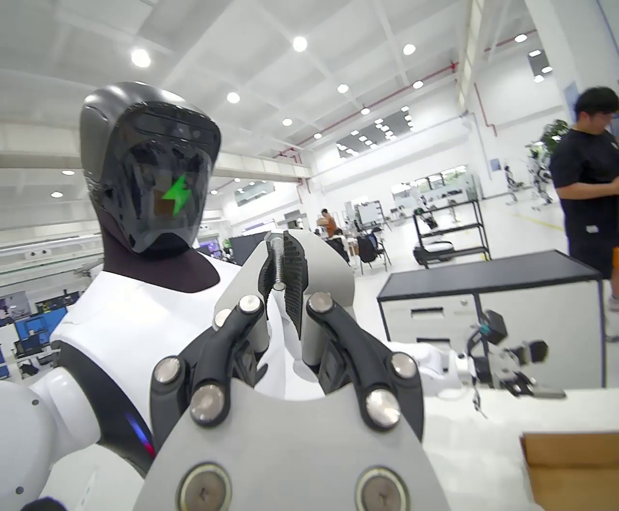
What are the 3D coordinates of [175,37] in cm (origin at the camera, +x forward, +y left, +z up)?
(338.0, 181.8, 318.4)

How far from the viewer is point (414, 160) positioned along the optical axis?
6713 millimetres

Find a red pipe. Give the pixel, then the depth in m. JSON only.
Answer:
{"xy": [425, 78], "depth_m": 5.760}

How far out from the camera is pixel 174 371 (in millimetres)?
68

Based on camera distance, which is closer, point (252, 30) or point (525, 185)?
point (252, 30)

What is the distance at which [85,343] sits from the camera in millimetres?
239

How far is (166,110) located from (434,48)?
6732 mm

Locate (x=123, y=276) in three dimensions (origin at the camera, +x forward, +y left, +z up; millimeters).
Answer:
(310, 231, -40)

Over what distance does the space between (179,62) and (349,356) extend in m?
5.10

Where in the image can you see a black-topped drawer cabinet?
(487, 304)

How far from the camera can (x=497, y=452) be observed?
1.489 feet

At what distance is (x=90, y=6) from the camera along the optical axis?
8.286ft

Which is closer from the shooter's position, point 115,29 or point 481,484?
point 481,484

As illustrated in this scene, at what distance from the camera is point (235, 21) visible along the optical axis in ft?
10.93

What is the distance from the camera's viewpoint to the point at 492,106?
531.1 cm

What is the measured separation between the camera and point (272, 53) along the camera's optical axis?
407.5cm

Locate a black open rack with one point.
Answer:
[450, 228]

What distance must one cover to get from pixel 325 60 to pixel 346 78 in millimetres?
820

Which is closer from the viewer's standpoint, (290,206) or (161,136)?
(161,136)

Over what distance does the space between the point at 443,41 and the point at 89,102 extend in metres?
6.78
